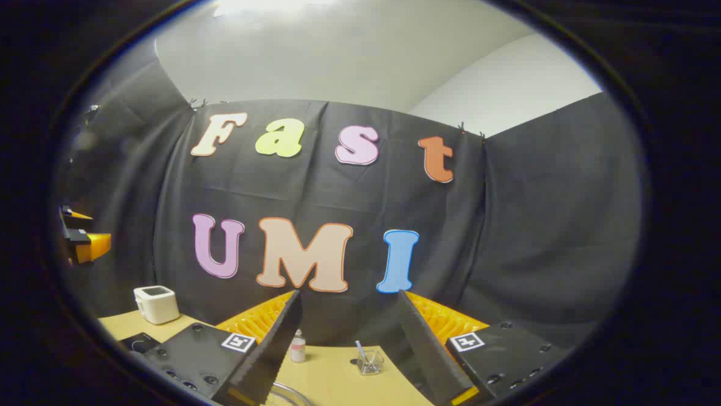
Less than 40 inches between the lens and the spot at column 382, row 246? yes
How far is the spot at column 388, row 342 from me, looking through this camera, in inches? 26.8 inches
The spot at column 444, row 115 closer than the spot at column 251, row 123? no
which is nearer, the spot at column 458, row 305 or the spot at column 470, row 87 the spot at column 458, row 305
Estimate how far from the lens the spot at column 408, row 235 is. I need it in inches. 31.4 inches
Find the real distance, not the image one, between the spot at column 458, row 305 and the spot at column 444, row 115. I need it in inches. 64.0 inches
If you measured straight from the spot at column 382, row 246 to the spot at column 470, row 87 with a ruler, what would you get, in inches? 61.8 inches
